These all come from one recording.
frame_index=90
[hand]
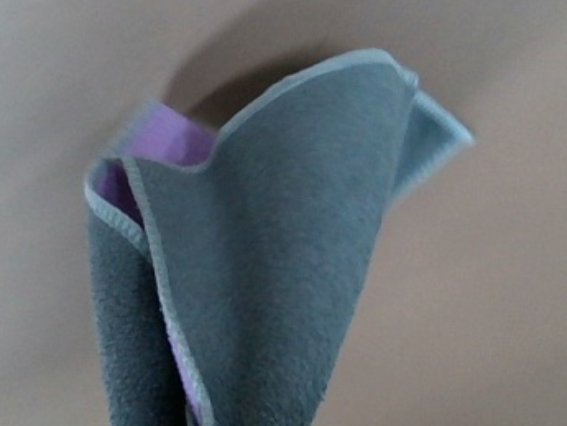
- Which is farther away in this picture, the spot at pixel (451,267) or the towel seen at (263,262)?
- Of the spot at pixel (451,267) and the towel seen at (263,262), the more distant from the viewpoint is the spot at pixel (451,267).
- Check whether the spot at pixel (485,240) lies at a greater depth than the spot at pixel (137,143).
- Yes.
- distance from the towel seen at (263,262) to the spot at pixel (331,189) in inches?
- The actual distance between the towel seen at (263,262) and the spot at pixel (331,189) is close to 1.4 in.
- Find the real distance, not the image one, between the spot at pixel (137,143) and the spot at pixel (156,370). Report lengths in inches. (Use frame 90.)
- The vector from the spot at pixel (137,143) to the spot at pixel (156,370) has a length of 6.4 in.
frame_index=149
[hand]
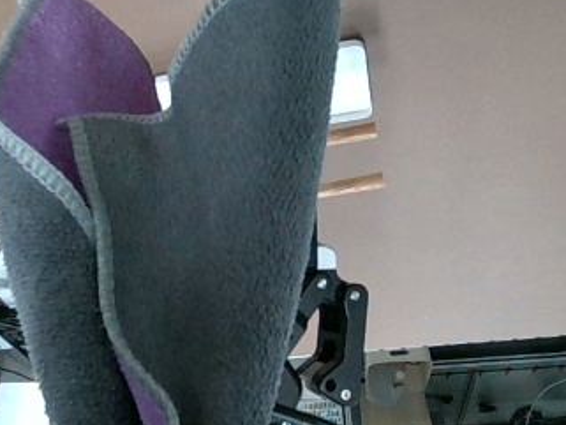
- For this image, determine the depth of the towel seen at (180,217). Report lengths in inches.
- Measured from the camera, the towel seen at (180,217) is 6.8 in away.
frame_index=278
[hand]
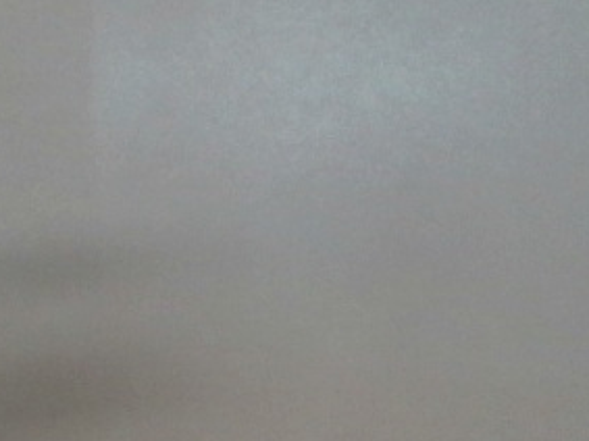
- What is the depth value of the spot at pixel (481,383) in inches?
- Relative to the camera, the spot at pixel (481,383) sits at a depth of 24.5 in.
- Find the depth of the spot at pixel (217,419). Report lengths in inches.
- Measured from the camera, the spot at pixel (217,419) is 23.5 in away.
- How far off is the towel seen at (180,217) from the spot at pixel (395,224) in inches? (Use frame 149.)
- The direct distance between the spot at pixel (395,224) and the towel seen at (180,217) works out to 29.9 in.
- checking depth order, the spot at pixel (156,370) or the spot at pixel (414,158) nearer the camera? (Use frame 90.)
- Out of the spot at pixel (156,370) and the spot at pixel (414,158), closest to the camera is the spot at pixel (156,370).
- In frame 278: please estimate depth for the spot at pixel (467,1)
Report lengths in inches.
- Along the camera's viewing axis, the spot at pixel (467,1) is 23.6 in out.
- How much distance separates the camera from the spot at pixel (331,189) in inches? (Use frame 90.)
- Measured from the camera, the spot at pixel (331,189) is 7.8 in away.
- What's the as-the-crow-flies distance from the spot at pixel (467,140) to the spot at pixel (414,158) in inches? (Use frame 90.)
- As the crow flies, the spot at pixel (467,140) to the spot at pixel (414,158) is 1.1 in.
